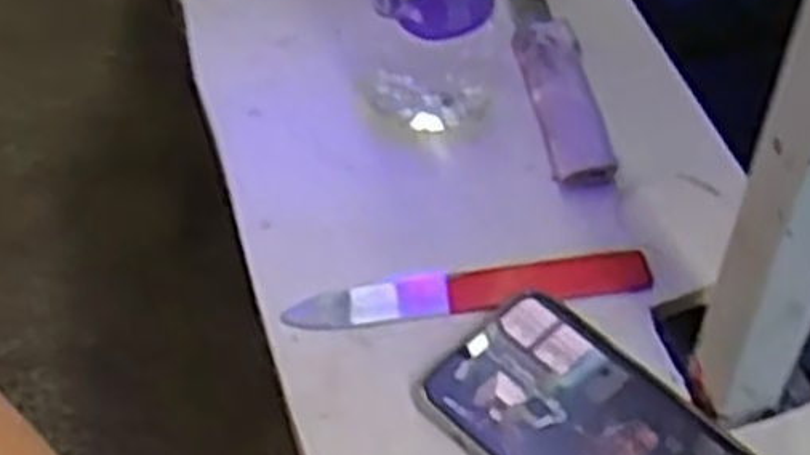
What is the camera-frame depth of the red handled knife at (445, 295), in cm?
55.5
